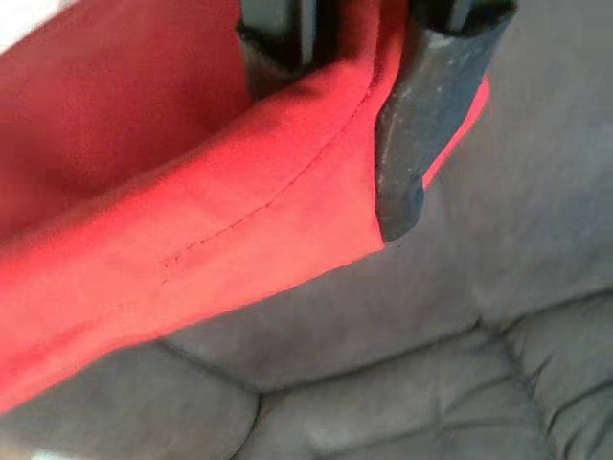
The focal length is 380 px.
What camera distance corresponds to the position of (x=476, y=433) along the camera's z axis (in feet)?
1.989

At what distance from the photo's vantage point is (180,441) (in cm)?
66.4

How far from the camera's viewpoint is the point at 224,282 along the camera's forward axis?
66 mm

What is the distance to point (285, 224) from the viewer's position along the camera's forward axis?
65 mm

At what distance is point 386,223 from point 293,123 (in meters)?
0.031

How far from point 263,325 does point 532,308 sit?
1.416ft

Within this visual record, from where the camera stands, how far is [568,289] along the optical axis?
0.568 meters

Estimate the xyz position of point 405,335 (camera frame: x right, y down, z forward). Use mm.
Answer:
(162, 171, 633)

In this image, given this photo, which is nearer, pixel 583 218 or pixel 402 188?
pixel 402 188

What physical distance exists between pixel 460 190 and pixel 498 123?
0.084 m

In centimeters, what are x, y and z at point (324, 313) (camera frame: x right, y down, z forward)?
(2.2, 11.7, 55.6)

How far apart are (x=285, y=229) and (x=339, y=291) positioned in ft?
1.530

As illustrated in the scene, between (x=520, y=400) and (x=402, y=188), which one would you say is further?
(x=520, y=400)

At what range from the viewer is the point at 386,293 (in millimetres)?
539

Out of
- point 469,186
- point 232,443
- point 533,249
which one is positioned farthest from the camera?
point 232,443

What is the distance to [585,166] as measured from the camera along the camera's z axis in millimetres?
388

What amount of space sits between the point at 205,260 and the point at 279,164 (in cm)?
2.1

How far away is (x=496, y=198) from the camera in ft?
1.393

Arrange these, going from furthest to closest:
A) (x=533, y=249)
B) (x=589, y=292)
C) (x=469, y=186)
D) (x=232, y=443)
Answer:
1. (x=232, y=443)
2. (x=589, y=292)
3. (x=533, y=249)
4. (x=469, y=186)

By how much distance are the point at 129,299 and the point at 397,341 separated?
62.9 centimetres

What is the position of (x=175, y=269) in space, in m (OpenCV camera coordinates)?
(-0.022, 0.006, 0.062)

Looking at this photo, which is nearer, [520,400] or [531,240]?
[531,240]

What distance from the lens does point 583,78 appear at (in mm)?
333
